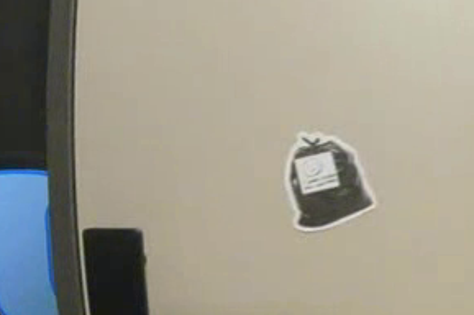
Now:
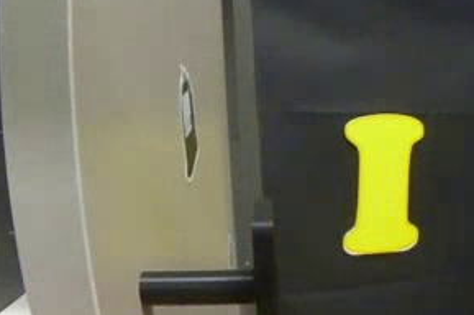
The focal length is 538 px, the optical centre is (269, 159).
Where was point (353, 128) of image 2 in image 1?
out of view
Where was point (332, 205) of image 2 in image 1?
out of view
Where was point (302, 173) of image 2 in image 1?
out of view
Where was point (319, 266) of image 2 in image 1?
out of view
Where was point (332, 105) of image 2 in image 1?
out of view
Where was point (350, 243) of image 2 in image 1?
out of view
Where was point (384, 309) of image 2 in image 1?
out of view
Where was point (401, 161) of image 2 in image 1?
out of view
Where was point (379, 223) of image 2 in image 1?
out of view
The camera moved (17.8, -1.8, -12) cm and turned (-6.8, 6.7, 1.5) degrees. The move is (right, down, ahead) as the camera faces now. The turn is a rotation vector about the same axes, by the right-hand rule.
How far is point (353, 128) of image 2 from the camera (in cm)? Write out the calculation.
Match in image 1: out of view, so can't triangulate
Estimated depth ≈ 101.1 cm
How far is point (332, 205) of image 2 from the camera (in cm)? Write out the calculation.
Match in image 1: out of view, so can't triangulate
Estimated depth ≈ 102.0 cm
